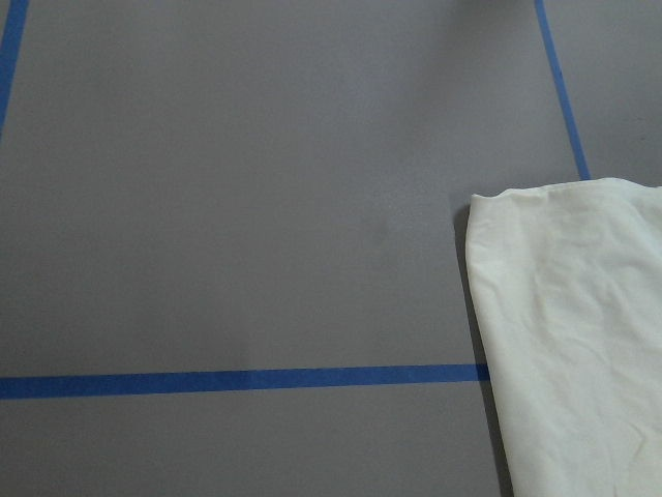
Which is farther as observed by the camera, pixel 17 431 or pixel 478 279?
pixel 478 279

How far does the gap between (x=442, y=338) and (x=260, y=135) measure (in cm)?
17.1

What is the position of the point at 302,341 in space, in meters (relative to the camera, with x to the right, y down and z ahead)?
(-0.016, 0.051, 0.271)

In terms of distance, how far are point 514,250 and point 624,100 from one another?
0.219 meters

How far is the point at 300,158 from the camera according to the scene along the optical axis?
307mm

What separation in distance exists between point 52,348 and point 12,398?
26mm

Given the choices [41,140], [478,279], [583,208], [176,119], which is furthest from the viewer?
[583,208]

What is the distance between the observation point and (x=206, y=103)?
29.8 cm

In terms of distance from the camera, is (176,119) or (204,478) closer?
(204,478)

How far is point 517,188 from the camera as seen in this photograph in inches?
14.13

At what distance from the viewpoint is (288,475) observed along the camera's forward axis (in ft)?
0.810

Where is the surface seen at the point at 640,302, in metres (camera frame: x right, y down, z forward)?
(0.220, 0.037, 0.341)

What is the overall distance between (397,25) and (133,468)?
0.345 m

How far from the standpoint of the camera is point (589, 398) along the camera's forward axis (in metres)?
0.308

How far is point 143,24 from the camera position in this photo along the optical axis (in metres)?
0.302

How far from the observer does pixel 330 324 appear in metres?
0.279

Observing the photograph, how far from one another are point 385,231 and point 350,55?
13.5 cm

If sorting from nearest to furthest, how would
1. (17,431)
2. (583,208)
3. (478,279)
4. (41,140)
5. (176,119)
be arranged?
(17,431), (41,140), (176,119), (478,279), (583,208)

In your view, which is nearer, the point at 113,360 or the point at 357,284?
the point at 113,360

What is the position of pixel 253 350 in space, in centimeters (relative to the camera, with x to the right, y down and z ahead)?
(-4.2, 5.4, 26.1)

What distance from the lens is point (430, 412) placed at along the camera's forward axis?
28.2cm

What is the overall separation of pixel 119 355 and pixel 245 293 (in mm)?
71

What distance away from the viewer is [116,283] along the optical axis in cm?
24.9
